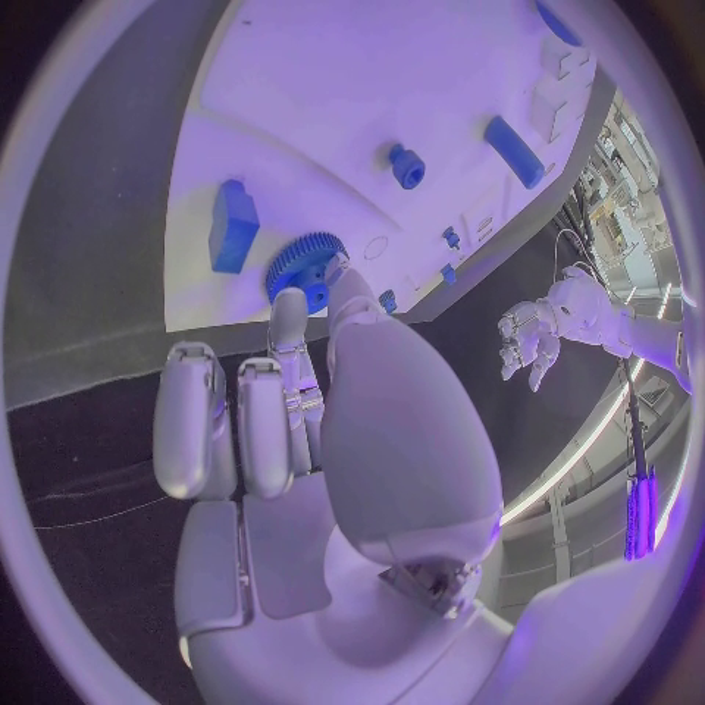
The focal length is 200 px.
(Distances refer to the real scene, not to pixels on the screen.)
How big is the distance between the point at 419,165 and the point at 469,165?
0.070 m

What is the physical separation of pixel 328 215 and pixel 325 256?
0.020 meters

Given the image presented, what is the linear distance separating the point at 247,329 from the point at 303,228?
91 millimetres

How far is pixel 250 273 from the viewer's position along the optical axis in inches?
4.30

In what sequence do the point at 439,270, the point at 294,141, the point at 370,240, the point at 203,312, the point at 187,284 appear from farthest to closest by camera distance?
the point at 439,270 > the point at 370,240 > the point at 203,312 > the point at 187,284 > the point at 294,141

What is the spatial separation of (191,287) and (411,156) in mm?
123

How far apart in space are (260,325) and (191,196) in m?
0.113

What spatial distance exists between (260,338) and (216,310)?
6.7cm

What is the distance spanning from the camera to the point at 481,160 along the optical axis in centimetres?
9.3

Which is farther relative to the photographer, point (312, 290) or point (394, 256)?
point (394, 256)

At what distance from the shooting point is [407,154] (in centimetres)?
6.6

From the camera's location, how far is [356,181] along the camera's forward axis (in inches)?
3.11

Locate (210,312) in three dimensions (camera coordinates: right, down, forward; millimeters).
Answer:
(-90, -22, 114)

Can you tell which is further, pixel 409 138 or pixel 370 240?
pixel 370 240

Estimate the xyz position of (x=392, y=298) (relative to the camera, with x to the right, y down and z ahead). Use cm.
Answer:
(6.1, -5.5, 24.7)

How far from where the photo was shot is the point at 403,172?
68mm

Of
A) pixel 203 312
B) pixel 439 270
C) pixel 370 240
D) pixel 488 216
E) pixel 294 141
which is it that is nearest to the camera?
pixel 294 141

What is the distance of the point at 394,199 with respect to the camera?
0.332ft

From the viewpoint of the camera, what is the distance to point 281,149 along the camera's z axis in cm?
6.1

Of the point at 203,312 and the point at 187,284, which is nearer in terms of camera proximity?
the point at 187,284

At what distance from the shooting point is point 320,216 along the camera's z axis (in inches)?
4.03

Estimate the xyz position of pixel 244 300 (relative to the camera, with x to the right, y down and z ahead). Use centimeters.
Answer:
(-7.0, -2.9, 12.5)

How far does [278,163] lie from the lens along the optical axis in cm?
6.6
